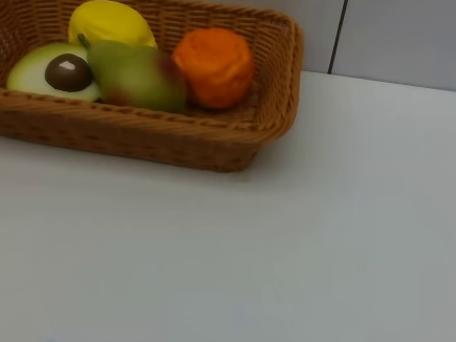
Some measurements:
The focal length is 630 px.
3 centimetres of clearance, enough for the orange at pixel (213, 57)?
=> no
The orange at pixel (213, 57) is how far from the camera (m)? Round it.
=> 0.55 metres
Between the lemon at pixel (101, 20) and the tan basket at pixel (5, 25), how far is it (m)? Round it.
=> 0.10 metres
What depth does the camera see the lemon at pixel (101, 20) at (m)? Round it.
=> 0.56 metres
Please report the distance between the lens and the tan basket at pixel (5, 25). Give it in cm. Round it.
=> 60 centimetres
